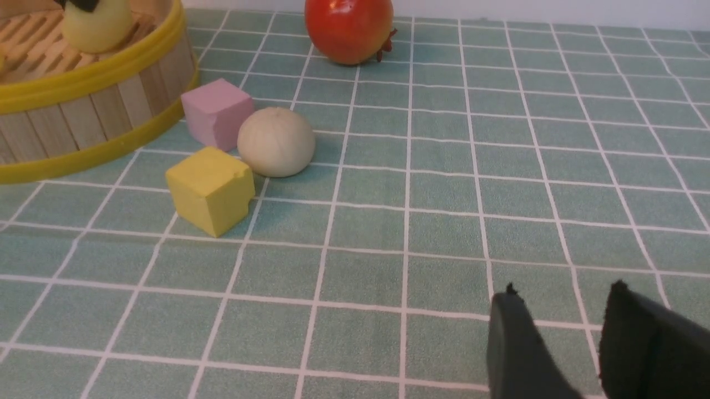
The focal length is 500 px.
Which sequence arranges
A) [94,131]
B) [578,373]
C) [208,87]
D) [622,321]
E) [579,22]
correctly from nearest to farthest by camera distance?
1. [622,321]
2. [578,373]
3. [94,131]
4. [208,87]
5. [579,22]

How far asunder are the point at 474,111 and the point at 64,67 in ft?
1.093

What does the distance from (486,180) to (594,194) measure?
2.86 inches

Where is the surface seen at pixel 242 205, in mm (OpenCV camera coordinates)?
(-76, -2, 313)

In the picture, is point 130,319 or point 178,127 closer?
point 130,319

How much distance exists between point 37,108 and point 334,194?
0.627 ft

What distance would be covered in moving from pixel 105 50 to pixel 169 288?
0.245 m

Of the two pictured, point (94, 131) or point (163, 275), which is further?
point (94, 131)

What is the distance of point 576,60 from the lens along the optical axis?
487 millimetres

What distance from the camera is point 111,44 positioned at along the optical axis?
413 millimetres

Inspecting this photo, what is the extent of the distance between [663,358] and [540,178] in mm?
275

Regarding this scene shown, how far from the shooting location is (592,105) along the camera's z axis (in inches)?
16.94

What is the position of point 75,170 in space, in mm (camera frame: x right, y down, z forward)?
(-200, -26, 348)

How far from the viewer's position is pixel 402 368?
0.817ft

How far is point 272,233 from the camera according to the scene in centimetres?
31.2

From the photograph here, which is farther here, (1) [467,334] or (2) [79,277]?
(2) [79,277]

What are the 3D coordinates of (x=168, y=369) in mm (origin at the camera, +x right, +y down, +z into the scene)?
(-96, 78, 246)

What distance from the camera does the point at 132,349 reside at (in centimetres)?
25.2

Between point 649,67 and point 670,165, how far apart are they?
0.154 metres

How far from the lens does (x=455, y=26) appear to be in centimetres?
53.6

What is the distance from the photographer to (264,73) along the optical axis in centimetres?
45.4

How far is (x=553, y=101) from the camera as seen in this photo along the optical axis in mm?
432

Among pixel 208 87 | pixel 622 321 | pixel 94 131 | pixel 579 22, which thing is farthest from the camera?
pixel 579 22
